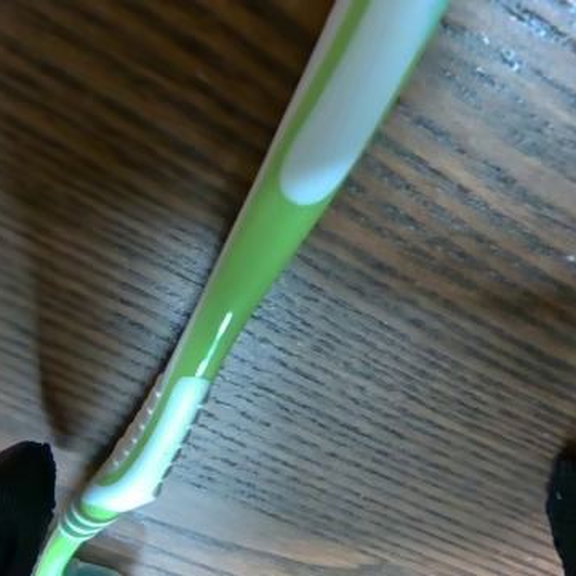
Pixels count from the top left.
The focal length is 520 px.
<question>Is the separation between the green toothbrush at (378, 31) and the tool tip below 10 cm? (Y/N)</question>
<answer>Y</answer>
